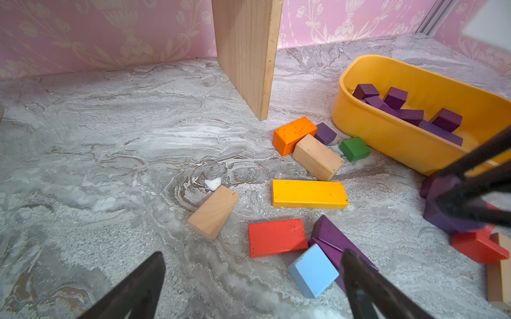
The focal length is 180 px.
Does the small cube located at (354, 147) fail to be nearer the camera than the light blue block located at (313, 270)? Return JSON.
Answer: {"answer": "yes"}
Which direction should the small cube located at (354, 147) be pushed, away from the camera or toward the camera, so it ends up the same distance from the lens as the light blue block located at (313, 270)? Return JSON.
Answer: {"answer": "toward the camera"}
